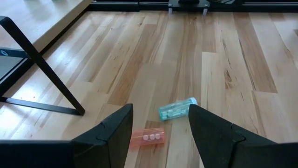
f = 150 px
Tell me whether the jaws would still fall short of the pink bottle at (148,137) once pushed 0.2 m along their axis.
No.

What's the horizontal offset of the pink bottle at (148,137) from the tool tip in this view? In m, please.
Left: 0.013 m.

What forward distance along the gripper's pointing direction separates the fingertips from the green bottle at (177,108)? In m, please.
0.120 m.

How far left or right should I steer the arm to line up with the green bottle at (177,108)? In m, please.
Right: 0.033 m.

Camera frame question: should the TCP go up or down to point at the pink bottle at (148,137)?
Down.

